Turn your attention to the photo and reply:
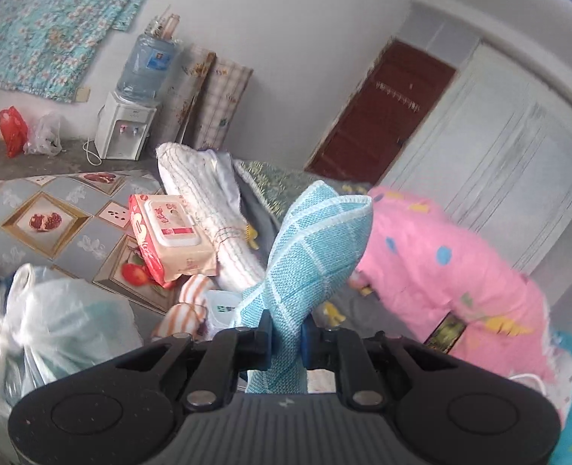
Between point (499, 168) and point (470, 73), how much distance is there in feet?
3.138

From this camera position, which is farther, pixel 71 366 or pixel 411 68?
pixel 411 68

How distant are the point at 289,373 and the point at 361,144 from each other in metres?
2.870

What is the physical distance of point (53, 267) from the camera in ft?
0.987

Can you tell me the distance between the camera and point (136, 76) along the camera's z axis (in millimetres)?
1204

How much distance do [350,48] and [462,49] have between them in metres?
1.152

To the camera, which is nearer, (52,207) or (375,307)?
(52,207)

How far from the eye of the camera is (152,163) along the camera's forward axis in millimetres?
1636

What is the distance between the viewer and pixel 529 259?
1741 millimetres

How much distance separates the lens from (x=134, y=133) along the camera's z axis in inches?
55.52

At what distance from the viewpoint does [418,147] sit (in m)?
2.359

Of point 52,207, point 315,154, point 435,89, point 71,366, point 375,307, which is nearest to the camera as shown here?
point 71,366

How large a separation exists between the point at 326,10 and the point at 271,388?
8.238 feet

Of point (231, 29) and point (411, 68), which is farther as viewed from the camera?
point (411, 68)

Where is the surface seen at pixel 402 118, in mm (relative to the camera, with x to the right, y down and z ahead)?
(1123, -1117, 2423)

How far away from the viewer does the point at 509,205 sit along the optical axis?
1.857 metres

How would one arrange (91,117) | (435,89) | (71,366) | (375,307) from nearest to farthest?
(71,366) < (375,307) < (91,117) < (435,89)

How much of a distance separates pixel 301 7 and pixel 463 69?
63.18 inches

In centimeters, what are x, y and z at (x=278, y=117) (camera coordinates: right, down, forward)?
(-6.8, -100.8, 233.7)

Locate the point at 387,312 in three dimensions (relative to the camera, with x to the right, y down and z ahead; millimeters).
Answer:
(248, 192, 640)

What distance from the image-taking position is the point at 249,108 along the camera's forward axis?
2091mm

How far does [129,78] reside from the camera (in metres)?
1.204

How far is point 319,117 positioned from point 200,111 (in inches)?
53.31
